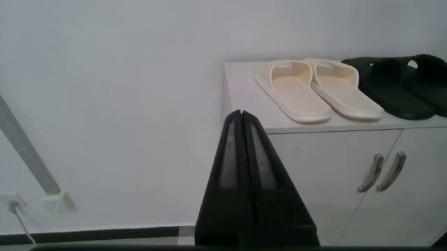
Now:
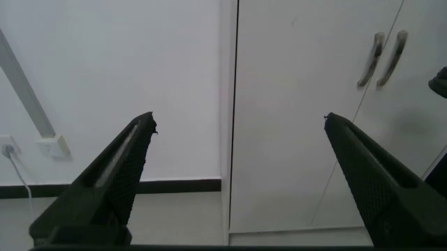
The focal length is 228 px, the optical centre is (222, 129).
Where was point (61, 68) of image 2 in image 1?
[64, 137]
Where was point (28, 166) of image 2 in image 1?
[33, 218]
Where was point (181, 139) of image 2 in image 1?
[184, 192]
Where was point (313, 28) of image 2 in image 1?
[316, 155]
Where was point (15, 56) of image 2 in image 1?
[19, 129]
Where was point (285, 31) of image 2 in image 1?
[288, 159]
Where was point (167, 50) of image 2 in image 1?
[169, 120]
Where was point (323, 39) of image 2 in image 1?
[325, 161]
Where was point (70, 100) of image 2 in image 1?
[74, 163]
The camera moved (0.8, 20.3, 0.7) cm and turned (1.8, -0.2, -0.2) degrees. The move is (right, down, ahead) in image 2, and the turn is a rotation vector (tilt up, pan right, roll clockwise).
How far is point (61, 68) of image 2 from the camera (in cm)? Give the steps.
In image 1: (64, 137)
Lens distortion: small
With the camera's turn undone = (64, 137) rotated by (-1.8, 0.2, 0.2) degrees = (65, 144)
Shift in y = 144 - 68 = 76 px
Pixels from centre = 144 - 129 = 15 px
Depth = (focal length · move down - pixels from centre · move ahead) / shift = (228 · 20.3 - 15 · 0.7) / 76 = (4628.4 - 10.5) / 76 = 4617.9 / 76 = 60.8 cm
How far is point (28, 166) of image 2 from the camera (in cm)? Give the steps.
In image 1: (33, 218)
Lens distortion: small
With the camera's turn undone = (33, 218) rotated by (-1.8, 0.2, 0.2) degrees = (32, 225)
Shift in y = 225 - 166 = 59 px
Pixels from centre = 225 - 129 = 96 px
Depth = (focal length · move down - pixels from centre · move ahead) / shift = (228 · 20.3 - 96 · 0.7) / 59 = (4628.4 - 67.2) / 59 = 4561.2 / 59 = 77.3 cm
